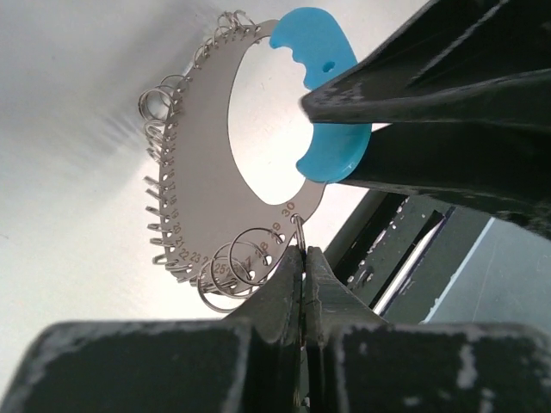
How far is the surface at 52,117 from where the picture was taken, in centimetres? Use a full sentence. The z-distance from the camera to the surface at 52,117 is 22.4 centimetres.
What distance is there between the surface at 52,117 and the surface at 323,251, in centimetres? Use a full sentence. Between the surface at 52,117 and the surface at 323,251, the distance is 21.6 centimetres.
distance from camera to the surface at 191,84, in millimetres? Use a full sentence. The depth of the surface at 191,84 is 229 millimetres.
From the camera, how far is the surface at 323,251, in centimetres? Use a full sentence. The surface at 323,251 has a depth from the camera of 32.2 centimetres.
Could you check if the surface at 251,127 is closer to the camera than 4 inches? No
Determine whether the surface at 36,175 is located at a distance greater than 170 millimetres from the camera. Yes
